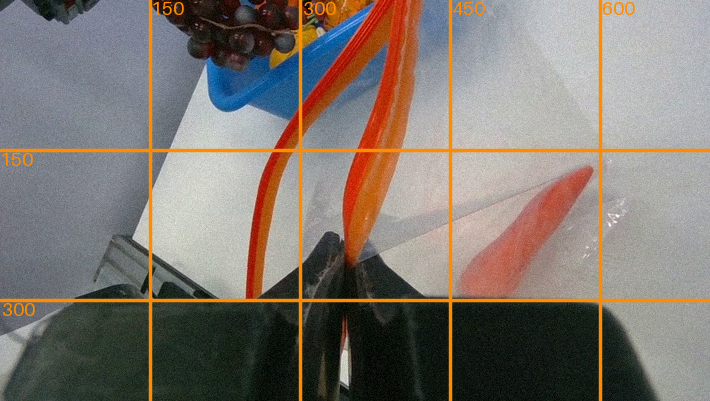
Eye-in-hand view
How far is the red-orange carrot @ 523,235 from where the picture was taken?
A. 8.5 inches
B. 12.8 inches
B
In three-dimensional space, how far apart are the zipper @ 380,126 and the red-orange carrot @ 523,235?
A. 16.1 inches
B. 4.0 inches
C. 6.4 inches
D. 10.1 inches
D
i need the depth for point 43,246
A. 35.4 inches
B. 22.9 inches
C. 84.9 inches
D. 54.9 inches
B
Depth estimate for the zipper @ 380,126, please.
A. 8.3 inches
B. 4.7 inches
B
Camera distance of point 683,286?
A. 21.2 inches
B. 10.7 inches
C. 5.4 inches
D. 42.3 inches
B
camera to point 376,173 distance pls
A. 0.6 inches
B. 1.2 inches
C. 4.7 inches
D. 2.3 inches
C
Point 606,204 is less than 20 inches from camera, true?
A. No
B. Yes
B
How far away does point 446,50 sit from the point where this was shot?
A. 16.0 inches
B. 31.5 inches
A
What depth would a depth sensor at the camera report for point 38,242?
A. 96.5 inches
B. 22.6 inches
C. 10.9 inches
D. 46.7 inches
B
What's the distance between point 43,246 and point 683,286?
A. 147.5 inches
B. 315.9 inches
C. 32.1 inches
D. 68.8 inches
C
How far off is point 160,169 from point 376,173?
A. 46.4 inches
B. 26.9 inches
B
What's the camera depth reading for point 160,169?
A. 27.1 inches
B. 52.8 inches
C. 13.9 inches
A
